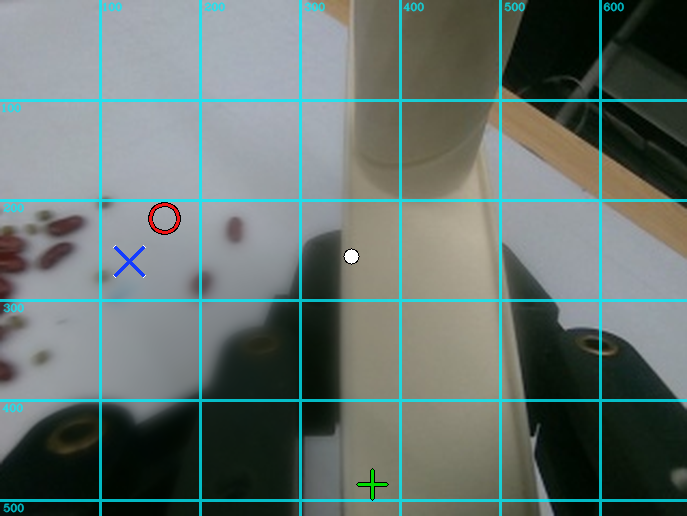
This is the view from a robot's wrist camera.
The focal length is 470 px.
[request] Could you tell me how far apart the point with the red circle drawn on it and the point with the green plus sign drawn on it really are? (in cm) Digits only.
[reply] 19.2
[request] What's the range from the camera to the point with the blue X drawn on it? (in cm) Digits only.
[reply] 20.9
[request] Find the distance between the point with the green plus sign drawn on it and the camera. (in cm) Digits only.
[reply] 6.5
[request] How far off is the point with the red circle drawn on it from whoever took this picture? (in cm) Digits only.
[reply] 22.7
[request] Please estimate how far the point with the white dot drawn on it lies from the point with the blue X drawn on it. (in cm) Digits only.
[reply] 15.6
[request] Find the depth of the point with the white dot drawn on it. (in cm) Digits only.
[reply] 8.6
